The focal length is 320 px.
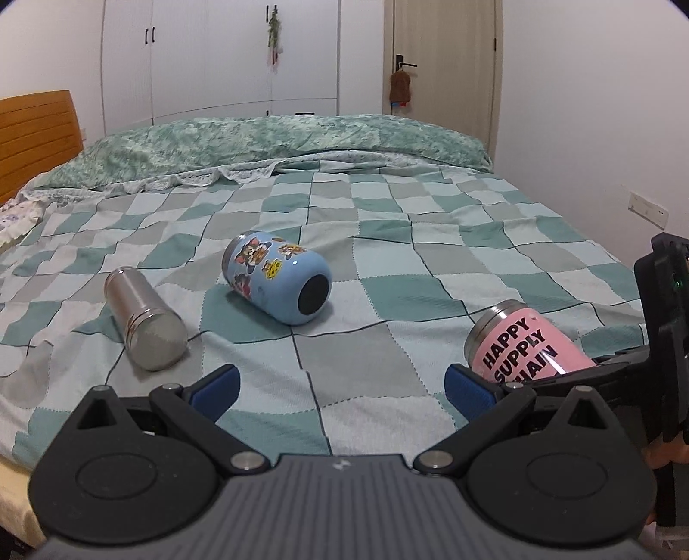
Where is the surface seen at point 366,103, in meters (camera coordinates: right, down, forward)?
(0.150, -1.205, 1.855)

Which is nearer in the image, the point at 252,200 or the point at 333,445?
the point at 333,445

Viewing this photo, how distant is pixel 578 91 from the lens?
1172 millimetres

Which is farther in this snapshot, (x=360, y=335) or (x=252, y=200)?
(x=252, y=200)

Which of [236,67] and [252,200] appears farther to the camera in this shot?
[236,67]

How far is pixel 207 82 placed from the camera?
64.07 inches

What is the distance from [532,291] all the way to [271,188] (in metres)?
0.625

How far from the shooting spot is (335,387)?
10.00 inches

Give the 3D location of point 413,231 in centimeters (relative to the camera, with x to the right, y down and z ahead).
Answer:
(11.8, -9.5, 53.1)

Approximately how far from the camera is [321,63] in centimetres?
167.7

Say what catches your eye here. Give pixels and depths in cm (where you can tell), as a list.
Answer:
- steel flask (144,319): 24.2 cm
- checked blanket (388,267): 44.3 cm
- pink cup (526,345): 20.7 cm
- wooden headboard (39,134)
- blue cartoon-sticker cup (278,282): 30.1 cm

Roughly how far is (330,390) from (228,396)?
140mm

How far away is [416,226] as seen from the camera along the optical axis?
1.794 ft

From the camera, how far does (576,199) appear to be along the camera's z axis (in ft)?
4.706

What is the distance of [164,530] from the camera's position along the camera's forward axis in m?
0.036

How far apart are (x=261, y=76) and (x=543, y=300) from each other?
204.1cm

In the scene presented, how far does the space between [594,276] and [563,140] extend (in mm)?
1599

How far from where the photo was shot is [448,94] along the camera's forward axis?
1852mm
